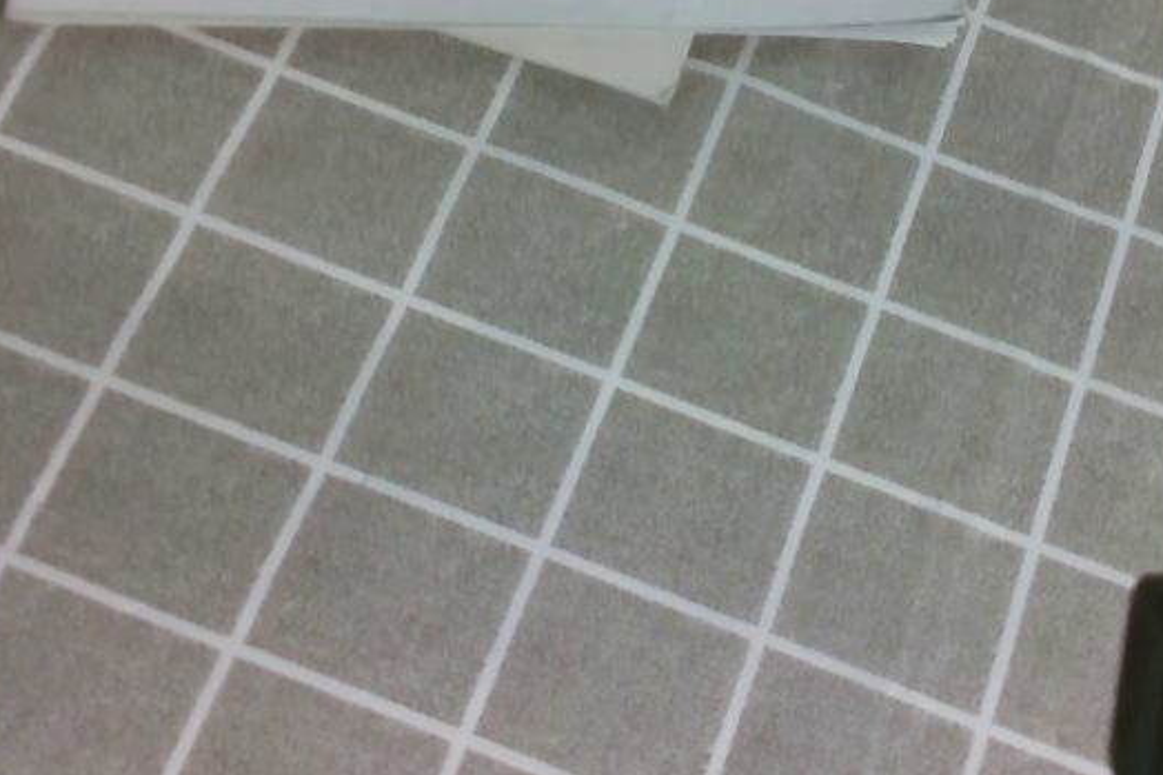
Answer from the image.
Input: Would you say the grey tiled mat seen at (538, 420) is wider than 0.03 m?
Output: yes
